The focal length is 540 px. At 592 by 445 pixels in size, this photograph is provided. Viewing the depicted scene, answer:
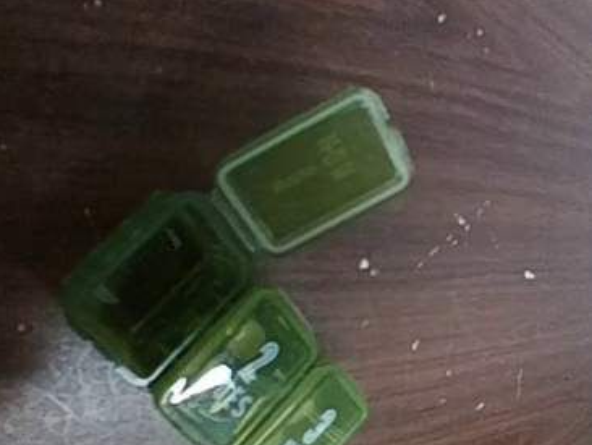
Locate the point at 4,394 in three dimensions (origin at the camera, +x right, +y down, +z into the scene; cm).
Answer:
(-7.2, 4.1, 11.7)

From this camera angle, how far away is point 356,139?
0.119 metres

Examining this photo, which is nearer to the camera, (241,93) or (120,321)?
(120,321)

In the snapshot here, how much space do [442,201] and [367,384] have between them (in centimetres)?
7.1

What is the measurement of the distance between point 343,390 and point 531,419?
0.576 feet

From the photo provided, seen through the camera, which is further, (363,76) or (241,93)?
(363,76)

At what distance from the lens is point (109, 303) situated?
11.2 cm

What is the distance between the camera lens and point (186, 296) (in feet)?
0.406

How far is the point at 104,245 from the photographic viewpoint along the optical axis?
120 mm

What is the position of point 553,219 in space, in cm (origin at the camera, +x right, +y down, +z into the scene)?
(12.3, -0.2, 24.1)

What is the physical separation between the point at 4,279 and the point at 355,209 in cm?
8.4

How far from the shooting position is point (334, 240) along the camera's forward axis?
16.7cm

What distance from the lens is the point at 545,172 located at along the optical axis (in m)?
0.230

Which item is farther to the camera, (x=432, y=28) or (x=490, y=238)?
(x=490, y=238)

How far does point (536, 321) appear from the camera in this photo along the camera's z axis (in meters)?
0.245

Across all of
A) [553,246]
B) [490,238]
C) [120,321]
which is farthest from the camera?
[553,246]

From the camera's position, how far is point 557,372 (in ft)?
0.888

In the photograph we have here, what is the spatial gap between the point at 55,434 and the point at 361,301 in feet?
0.338

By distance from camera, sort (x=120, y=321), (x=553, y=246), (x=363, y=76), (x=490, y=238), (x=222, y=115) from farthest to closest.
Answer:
(x=553, y=246) > (x=490, y=238) > (x=363, y=76) > (x=222, y=115) > (x=120, y=321)

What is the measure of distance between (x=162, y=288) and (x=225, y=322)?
0.017 metres

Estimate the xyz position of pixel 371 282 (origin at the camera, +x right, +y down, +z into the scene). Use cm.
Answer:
(2.5, 2.0, 17.8)

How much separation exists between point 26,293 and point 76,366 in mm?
23

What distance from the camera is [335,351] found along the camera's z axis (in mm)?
174
